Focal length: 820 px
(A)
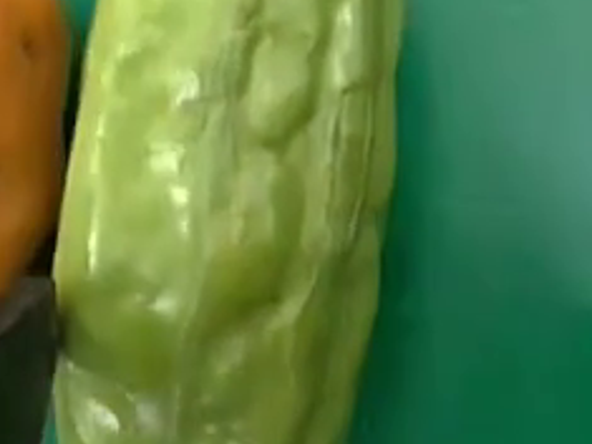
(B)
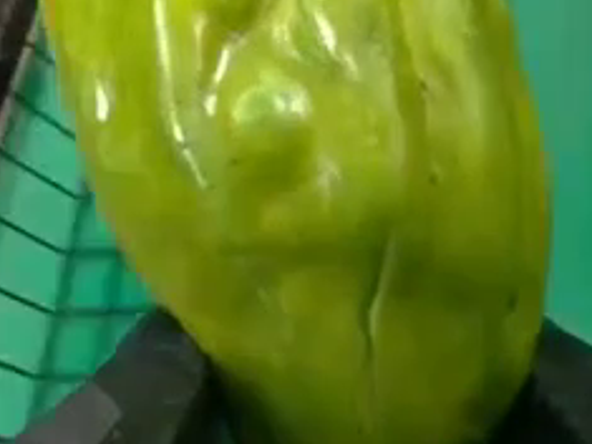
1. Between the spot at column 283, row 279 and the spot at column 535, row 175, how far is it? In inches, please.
about 1 inch
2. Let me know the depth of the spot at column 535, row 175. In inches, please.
about 3 inches
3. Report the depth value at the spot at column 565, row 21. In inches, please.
about 14 inches
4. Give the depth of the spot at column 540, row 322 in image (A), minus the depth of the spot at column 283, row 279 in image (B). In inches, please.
3 inches
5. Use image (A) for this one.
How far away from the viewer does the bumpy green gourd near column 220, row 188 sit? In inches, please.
about 4 inches
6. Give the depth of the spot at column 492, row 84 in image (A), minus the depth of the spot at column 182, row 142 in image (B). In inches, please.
3 inches
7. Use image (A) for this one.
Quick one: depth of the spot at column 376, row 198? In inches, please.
about 5 inches
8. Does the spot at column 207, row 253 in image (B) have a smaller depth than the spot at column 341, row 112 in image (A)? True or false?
true
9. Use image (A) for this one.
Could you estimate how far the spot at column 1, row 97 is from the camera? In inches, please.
about 5 inches
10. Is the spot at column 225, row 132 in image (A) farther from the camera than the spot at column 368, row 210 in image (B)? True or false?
true
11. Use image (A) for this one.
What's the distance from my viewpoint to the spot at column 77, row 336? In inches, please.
about 4 inches
